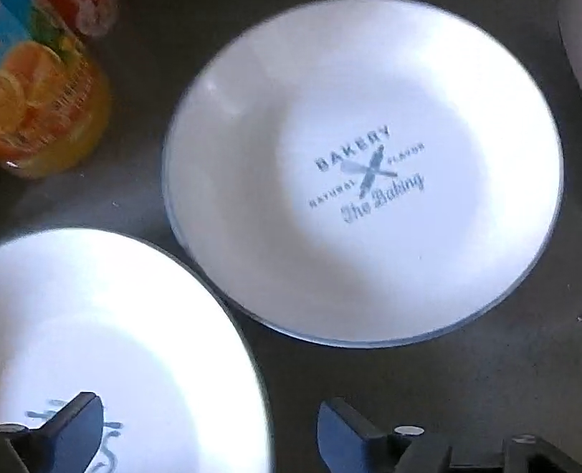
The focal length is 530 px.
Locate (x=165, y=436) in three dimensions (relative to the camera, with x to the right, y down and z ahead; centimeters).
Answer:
(-5.2, 8.5, 21.1)

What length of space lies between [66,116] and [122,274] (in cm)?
9.2

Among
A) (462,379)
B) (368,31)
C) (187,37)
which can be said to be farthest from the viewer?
(187,37)

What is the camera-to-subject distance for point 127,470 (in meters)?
0.208

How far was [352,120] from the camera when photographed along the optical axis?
0.835ft

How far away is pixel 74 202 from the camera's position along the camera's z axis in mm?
275

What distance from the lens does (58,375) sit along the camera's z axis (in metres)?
0.229

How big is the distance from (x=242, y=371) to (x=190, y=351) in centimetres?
3.2

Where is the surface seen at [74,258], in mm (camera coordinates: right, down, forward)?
(-96, 9, 225)

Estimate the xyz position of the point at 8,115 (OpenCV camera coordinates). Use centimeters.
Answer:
(-13.1, -6.0, 22.2)

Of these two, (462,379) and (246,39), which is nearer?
(462,379)

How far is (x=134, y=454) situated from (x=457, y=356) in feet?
0.474

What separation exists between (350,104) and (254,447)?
166 mm

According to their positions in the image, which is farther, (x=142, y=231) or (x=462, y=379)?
(x=142, y=231)

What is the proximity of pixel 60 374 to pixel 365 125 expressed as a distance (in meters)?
0.188

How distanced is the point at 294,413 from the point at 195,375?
0.044 metres

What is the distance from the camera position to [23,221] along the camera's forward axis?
0.277 metres

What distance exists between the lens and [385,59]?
0.837 ft

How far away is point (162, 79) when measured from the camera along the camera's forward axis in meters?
0.297

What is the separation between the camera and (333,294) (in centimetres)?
21.8

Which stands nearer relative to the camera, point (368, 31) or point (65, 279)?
point (65, 279)

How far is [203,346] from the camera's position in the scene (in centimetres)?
20.3

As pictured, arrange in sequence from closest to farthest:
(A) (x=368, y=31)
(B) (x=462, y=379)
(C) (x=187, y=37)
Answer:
(B) (x=462, y=379) → (A) (x=368, y=31) → (C) (x=187, y=37)
